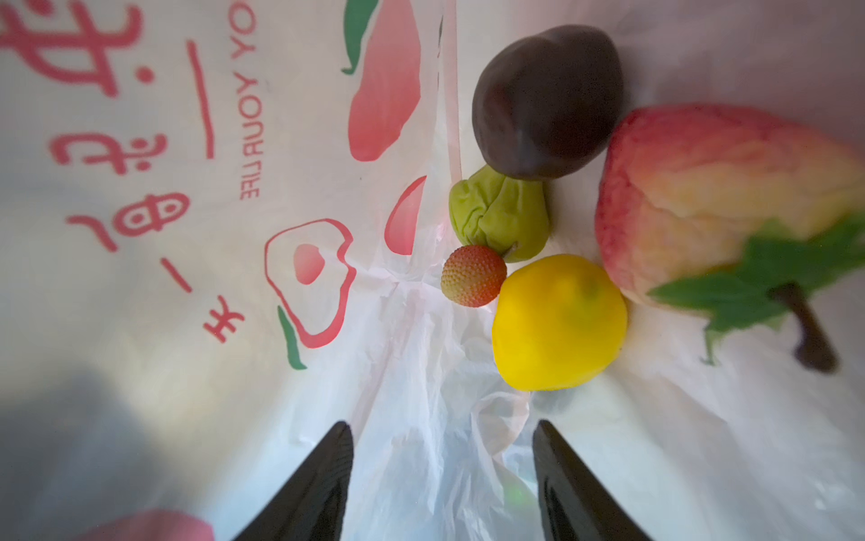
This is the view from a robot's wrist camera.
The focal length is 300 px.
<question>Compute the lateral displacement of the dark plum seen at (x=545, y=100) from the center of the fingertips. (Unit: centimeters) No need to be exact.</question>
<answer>Right by 4 centimeters</answer>
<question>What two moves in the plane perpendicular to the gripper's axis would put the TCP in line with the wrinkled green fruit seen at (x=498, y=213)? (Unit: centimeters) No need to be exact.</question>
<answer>Right by 3 centimeters and up by 3 centimeters</answer>
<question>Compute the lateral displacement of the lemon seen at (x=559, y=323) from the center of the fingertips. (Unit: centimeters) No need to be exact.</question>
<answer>Right by 5 centimeters</answer>
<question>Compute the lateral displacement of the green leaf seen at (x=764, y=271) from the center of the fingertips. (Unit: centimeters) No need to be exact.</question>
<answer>Right by 7 centimeters</answer>
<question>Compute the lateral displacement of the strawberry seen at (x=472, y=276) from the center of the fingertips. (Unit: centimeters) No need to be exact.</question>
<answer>Right by 2 centimeters</answer>
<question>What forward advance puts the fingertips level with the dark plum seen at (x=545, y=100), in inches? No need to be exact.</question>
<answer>~3 inches</answer>
